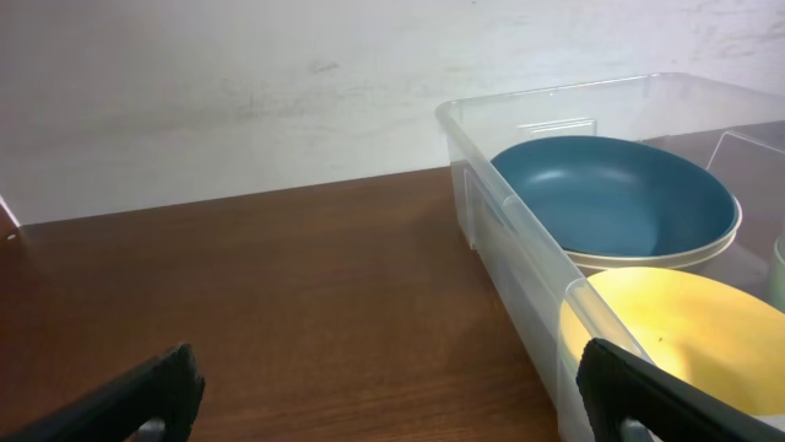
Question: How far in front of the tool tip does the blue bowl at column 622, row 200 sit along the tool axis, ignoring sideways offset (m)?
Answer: 0.305 metres

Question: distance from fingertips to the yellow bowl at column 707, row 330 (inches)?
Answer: 9.9 inches

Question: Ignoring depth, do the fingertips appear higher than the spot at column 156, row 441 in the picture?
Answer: yes

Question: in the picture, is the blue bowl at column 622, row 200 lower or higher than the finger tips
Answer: higher

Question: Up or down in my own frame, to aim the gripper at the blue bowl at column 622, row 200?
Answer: down

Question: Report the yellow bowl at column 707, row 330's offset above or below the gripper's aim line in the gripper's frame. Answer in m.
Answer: 0.098 metres down

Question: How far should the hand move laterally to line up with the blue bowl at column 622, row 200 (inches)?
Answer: 9.3 inches right

